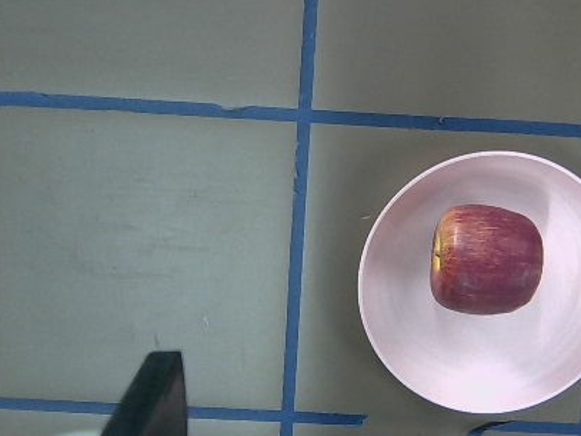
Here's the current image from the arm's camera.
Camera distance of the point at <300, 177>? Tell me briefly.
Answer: Estimated at 0.49 metres.
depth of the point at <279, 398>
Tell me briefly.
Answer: Approximately 0.53 metres.
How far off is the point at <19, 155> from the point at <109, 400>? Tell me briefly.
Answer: Just about 0.20 metres.
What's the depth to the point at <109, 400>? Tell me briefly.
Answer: About 0.53 metres.
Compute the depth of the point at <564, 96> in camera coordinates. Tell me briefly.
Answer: The camera is 0.47 metres from the point at <564, 96>.
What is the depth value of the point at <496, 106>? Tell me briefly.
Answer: The camera is 0.48 metres from the point at <496, 106>.
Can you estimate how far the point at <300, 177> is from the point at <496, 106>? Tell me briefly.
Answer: Best guess: 0.15 metres.
